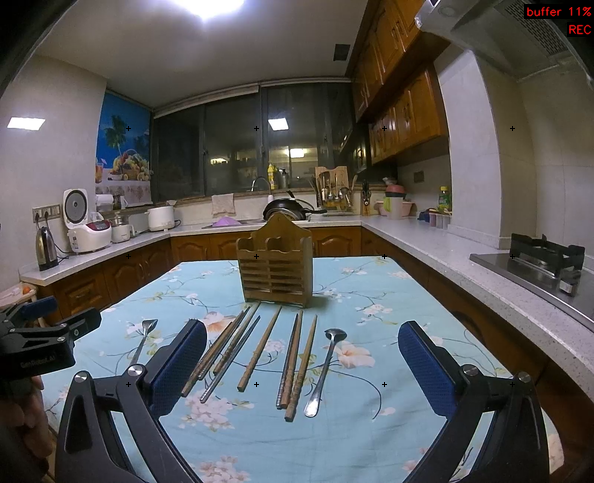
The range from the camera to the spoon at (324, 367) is 272 mm.
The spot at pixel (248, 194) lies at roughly 1989 mm from the camera.
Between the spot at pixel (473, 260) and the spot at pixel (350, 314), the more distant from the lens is the spot at pixel (473, 260).
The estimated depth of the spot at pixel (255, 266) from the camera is 462 mm.
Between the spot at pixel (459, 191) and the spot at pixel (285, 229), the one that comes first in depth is the spot at pixel (285, 229).
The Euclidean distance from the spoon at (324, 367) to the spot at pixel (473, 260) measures 483 mm.
